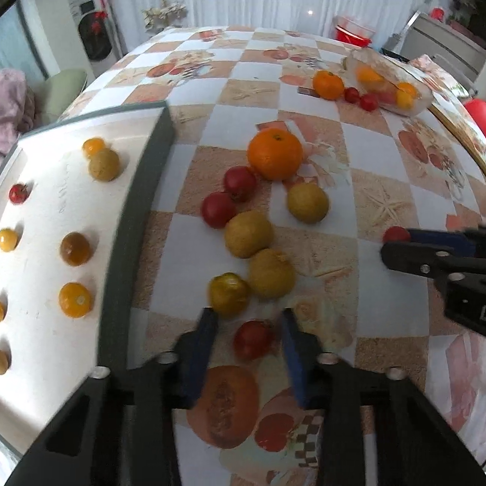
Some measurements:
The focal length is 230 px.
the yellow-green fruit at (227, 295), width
My estimate is 23 mm.
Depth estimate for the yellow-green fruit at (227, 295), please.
Its depth is about 115 mm.
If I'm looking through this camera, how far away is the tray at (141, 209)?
Depth: 133 mm.
